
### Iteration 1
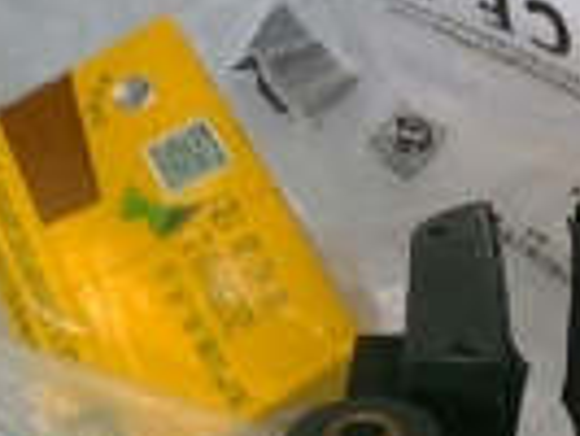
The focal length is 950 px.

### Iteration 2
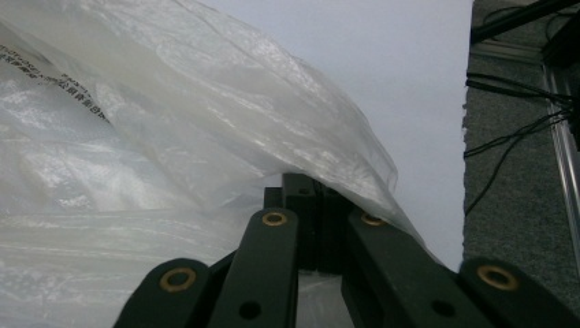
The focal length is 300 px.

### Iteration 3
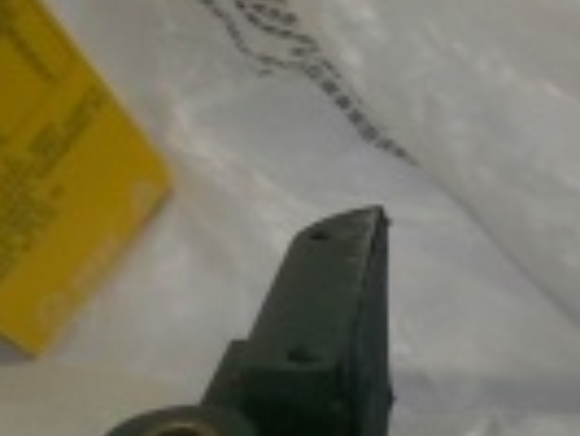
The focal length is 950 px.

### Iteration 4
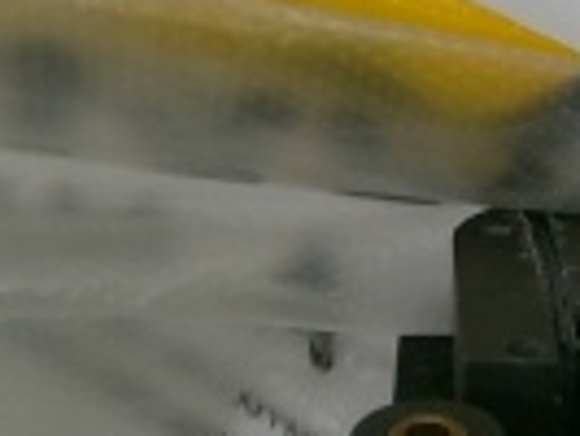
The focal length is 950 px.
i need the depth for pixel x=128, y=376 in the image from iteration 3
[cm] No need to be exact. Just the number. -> 17
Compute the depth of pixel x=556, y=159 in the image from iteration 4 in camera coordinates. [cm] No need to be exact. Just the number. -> 10
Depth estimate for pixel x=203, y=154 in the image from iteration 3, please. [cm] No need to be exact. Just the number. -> 19
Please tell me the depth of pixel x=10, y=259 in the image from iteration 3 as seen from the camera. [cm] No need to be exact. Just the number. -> 16
